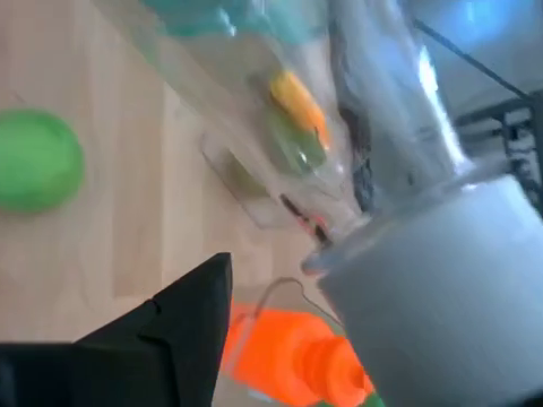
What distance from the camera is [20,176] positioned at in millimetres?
255

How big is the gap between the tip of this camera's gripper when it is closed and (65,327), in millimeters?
295

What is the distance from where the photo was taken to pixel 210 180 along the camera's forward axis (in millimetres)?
425

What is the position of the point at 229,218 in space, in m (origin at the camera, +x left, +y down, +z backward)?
(0.050, 0.018, -0.432)

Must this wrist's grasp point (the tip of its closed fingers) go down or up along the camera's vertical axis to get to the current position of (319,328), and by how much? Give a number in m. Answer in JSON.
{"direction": "down", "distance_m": 0.086}

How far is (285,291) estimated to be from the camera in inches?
18.30

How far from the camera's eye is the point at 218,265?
0.306 feet

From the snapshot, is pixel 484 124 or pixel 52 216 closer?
pixel 52 216

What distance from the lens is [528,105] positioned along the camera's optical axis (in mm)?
2780

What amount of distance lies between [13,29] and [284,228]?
0.350 metres

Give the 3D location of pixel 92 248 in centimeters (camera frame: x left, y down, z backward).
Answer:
(16.7, 4.2, -33.8)

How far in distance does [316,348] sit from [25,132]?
0.870 ft

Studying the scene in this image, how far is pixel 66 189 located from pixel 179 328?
0.878 feet

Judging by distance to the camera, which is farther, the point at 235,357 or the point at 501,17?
the point at 501,17

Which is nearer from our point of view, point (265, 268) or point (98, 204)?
point (98, 204)

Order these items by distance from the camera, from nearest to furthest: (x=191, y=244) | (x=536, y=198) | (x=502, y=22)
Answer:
(x=191, y=244)
(x=536, y=198)
(x=502, y=22)

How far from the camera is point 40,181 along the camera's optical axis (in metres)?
0.263

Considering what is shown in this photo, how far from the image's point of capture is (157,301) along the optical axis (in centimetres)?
7.2

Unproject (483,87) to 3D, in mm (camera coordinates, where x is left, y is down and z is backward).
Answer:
(-1794, -981, -3049)

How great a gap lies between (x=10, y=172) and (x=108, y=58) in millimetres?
177

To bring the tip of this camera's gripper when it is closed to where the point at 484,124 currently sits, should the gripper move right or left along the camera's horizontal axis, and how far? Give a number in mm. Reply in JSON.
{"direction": "right", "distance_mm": 1718}

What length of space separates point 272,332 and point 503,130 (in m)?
3.234

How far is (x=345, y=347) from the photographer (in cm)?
26.5

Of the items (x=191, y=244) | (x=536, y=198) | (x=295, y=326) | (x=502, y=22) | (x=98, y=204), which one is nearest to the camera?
(x=295, y=326)

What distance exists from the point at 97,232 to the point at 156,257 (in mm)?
62

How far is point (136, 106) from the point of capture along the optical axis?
1.256 ft

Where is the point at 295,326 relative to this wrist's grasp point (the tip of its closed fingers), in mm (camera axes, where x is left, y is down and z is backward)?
(-9, 82, -188)
